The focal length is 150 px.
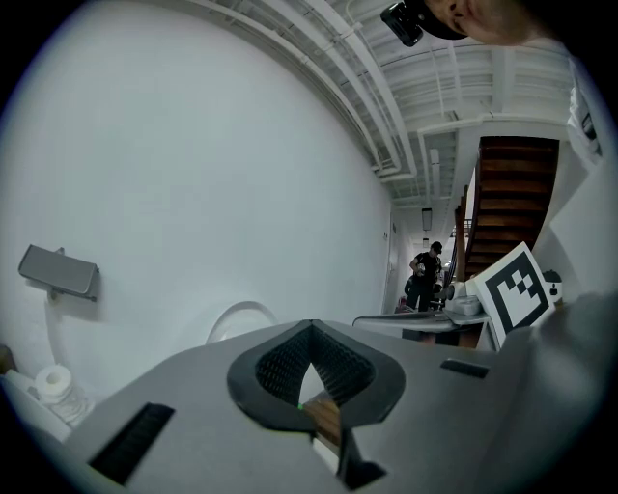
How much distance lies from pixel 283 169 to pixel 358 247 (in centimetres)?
96.2

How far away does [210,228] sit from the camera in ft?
1.54

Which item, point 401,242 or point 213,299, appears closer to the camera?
point 213,299

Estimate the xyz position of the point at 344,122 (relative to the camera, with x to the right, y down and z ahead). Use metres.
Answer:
(0.350, -1.279, 1.180)

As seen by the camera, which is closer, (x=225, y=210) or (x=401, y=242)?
(x=225, y=210)

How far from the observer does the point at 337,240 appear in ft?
3.49

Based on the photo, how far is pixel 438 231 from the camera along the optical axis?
3.20 meters

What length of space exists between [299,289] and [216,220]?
544mm

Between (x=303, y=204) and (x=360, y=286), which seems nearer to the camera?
(x=303, y=204)

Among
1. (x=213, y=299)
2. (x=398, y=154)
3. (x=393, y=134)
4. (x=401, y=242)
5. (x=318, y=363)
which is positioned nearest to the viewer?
(x=318, y=363)

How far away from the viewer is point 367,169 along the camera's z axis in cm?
153.3

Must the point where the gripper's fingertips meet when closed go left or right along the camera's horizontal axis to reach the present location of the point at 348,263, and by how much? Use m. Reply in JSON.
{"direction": "right", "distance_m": 0.313}

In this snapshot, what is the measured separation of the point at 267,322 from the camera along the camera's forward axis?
1.902 ft

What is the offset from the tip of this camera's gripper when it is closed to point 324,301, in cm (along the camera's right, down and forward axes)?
(9.8, 31.3, 85.6)

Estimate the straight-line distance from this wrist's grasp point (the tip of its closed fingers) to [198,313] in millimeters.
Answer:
548

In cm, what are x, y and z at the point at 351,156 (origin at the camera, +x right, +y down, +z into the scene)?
(39.9, -88.6, 124.4)

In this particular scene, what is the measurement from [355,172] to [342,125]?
19.01 inches

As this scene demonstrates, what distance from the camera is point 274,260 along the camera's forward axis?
677 millimetres

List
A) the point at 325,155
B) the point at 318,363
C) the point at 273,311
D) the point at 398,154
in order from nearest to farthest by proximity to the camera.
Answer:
the point at 318,363
the point at 273,311
the point at 325,155
the point at 398,154

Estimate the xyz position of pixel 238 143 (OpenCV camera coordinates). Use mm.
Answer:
(-309, -455, 513)

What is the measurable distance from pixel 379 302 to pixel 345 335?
7.126ft

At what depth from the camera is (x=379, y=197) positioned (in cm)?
181.2

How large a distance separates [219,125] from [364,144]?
1630 millimetres

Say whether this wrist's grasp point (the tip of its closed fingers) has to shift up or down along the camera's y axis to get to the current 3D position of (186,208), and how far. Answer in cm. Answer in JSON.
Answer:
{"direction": "up", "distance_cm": 18.9}

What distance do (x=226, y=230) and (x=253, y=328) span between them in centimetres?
40.4

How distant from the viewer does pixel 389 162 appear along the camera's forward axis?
155.7 centimetres

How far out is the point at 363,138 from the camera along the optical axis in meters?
1.38
